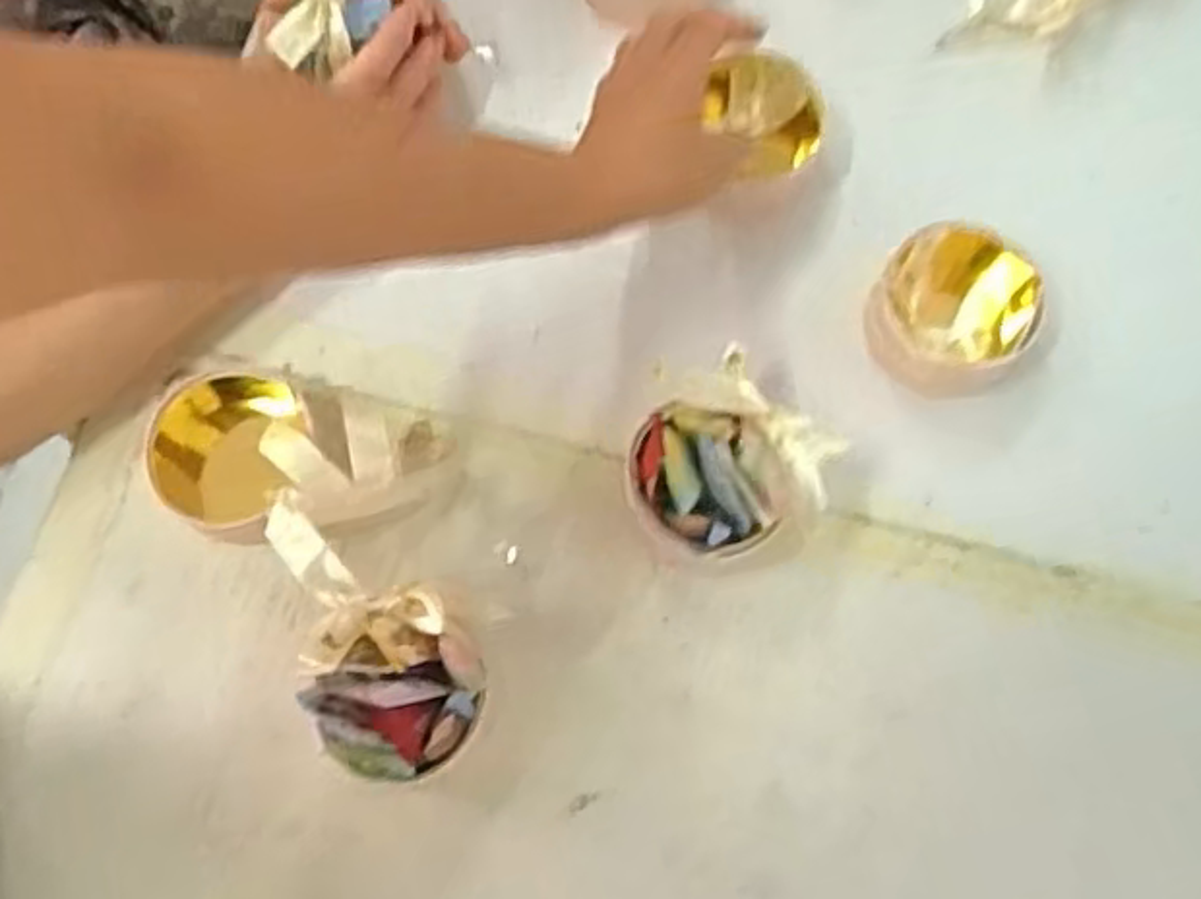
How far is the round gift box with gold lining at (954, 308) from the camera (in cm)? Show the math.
Edge pixels: (864, 308), (1045, 308)
True span ≈ 9.6 cm
Span in the image = 1045 − 864 = 181 px
Focal length ≈ 1130 px
Distance = focal length × true span ÷ span in the image = 1130 × 9.6 ÷ 181 = 59.9 cm
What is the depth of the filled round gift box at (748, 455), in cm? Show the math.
Edge pixels: (797, 412), (664, 552)
True span ≈ 9.5 cm
Span in the image = √((797 − 664)² + (552 − 412)²) = 193 px
Distance = focal length × true span ÷ span in the image = 1130 × 9.5 ÷ 193 = 55.6 cm
